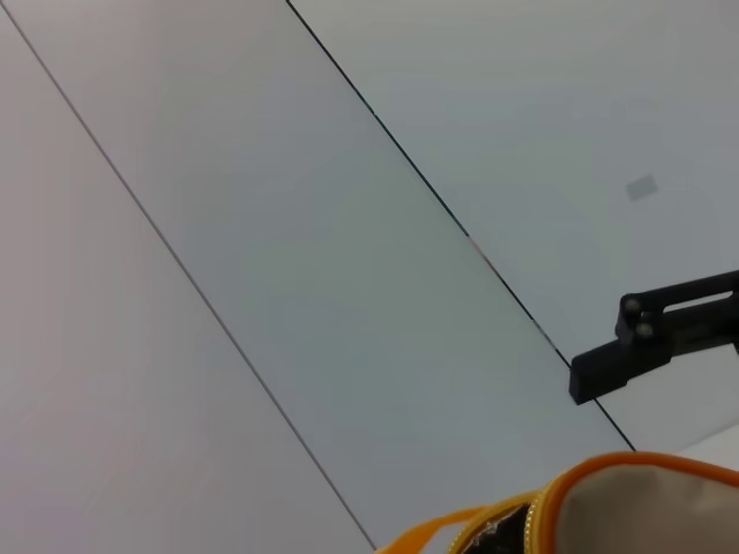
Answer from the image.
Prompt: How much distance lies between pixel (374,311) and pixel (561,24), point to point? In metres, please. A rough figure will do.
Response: It's about 0.33 metres.

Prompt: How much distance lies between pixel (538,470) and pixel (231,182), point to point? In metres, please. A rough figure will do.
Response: It's about 0.39 metres.

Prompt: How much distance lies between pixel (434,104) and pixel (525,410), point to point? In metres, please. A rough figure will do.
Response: It's about 0.34 metres.

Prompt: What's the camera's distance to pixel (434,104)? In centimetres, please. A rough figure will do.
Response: 77 centimetres.

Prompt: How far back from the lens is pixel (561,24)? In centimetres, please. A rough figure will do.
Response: It's 68 centimetres away.

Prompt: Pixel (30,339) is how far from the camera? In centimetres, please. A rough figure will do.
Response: It's 48 centimetres away.

